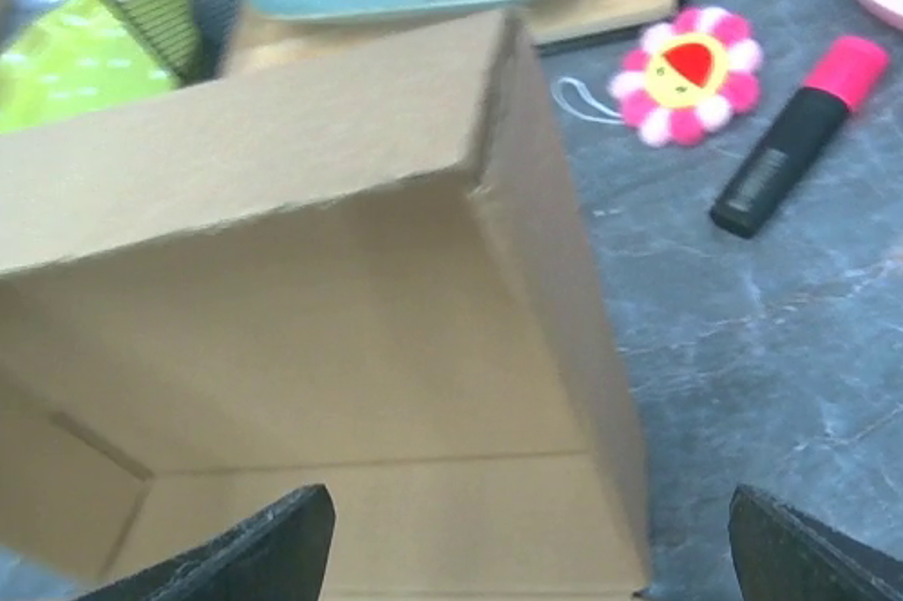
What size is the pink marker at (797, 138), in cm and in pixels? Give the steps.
Physical size ≈ 10.7 cm
Edge pixels: (726, 231), (872, 41)
Size in pixels = √((872 − 726)² + (231 − 41)²) = 240 px
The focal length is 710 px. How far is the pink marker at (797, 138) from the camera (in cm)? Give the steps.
Depth = focal length × physical size / size in pixels = 710 × 10.7 / 240 = 31.7 cm
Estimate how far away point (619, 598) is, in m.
0.269
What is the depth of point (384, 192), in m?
0.128
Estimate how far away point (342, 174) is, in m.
0.132
